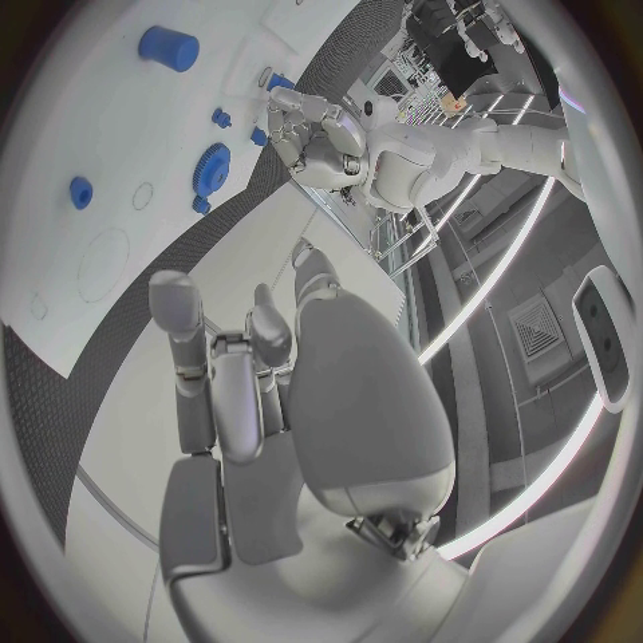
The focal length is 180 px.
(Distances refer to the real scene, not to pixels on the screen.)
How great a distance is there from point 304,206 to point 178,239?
4.214 ft

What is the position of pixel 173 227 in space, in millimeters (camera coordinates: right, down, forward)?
(-189, -101, 186)

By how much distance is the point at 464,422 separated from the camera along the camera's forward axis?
5.791 feet

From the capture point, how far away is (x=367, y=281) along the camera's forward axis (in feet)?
4.850

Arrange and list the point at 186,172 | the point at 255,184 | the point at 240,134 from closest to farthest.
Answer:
the point at 186,172
the point at 240,134
the point at 255,184

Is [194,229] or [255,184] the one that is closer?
[194,229]

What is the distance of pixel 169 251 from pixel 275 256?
1147 millimetres

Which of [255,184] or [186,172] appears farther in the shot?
[255,184]

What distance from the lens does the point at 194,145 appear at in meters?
0.132

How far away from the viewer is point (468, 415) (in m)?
1.743

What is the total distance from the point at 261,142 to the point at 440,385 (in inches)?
115.70

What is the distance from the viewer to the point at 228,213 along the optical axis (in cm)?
35.3

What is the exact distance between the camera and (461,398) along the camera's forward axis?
1930mm

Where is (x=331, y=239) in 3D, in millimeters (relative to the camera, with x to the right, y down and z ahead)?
(125, -525, 1383)

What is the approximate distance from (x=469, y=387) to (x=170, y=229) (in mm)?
2912

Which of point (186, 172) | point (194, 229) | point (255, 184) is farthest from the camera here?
point (255, 184)

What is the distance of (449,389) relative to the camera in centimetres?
212.3

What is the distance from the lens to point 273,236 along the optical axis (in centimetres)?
129.9

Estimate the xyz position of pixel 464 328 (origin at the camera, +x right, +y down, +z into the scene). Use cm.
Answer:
(216.6, 8.2, 213.7)

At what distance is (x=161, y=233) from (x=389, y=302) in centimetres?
161.1

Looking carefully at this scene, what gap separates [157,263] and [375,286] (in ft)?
4.930

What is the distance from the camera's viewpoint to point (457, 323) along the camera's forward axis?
1.549 metres
